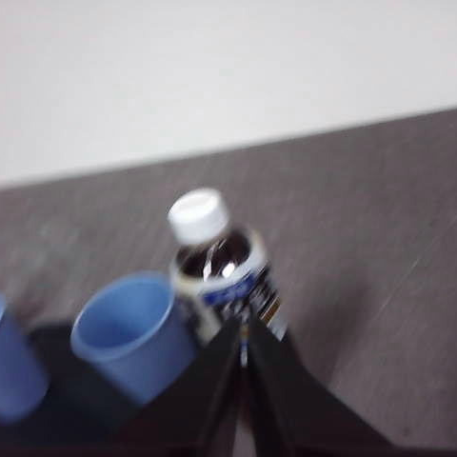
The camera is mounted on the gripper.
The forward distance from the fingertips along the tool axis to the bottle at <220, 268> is 11cm.
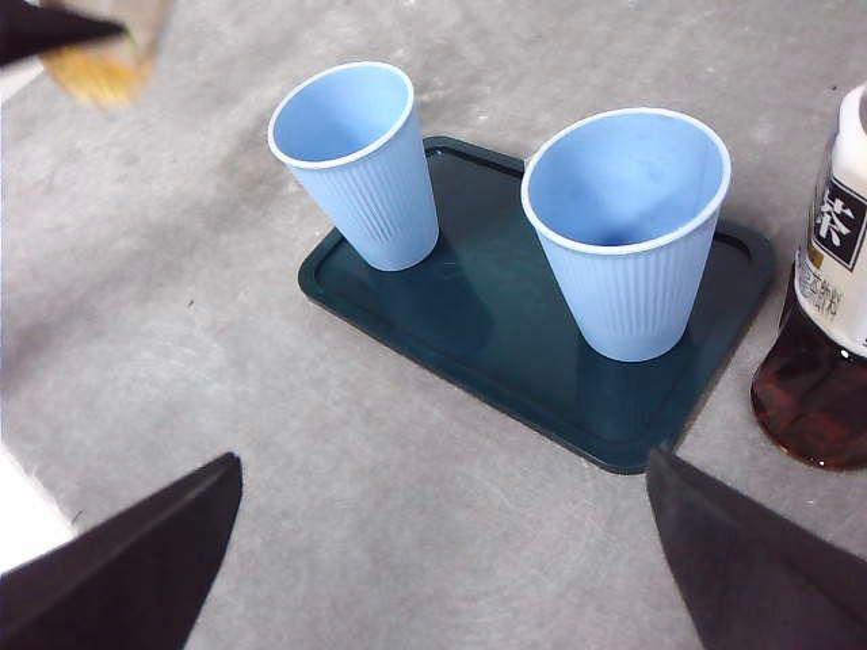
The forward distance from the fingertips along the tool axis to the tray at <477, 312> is 25cm.
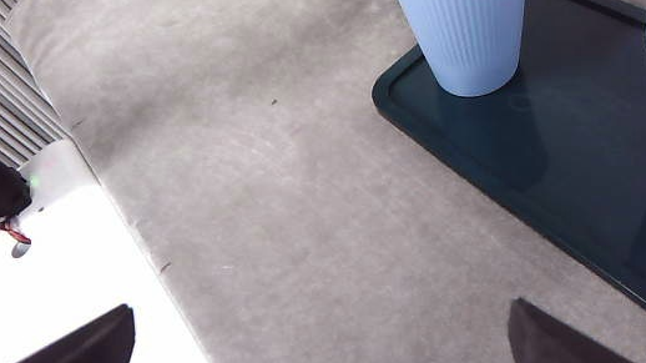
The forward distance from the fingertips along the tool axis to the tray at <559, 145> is 22cm.
